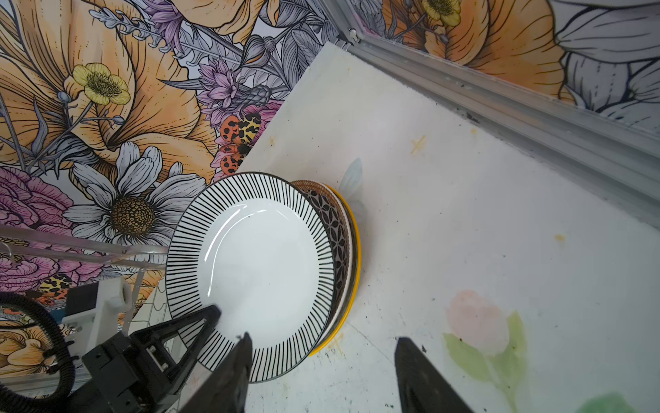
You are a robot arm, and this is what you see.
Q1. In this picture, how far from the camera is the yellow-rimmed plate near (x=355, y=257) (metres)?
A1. around 0.230 metres

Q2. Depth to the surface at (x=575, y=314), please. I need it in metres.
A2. around 0.157 metres

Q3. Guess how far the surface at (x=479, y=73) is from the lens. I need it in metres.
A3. around 0.291 metres

